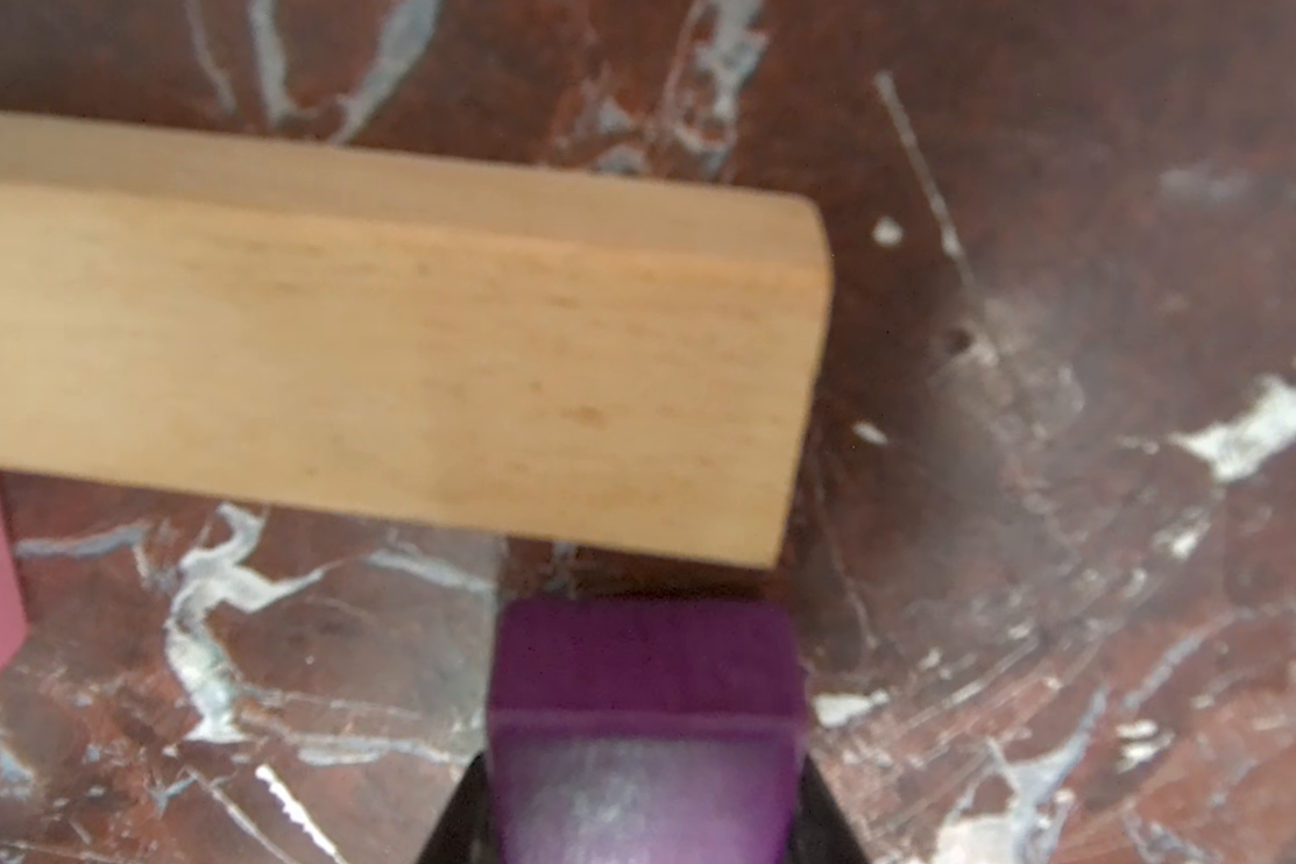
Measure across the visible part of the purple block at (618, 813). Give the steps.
Actual size ≈ 2.9 cm
Edges: (496, 813), (791, 813)
Apparent size = 791 - 496 = 295 px
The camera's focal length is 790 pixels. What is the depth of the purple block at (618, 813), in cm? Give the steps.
Depth = focal length * actual size / apparent size = 790 * 2.9 / 295 = 7.8 cm
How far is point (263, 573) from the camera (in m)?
0.091
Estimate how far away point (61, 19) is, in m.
0.063
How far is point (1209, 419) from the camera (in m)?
0.069
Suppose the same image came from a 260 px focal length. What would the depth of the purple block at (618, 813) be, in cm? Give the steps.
Depth = focal length * actual size / apparent size = 260 * 2.9 / 295 = 2.6 cm
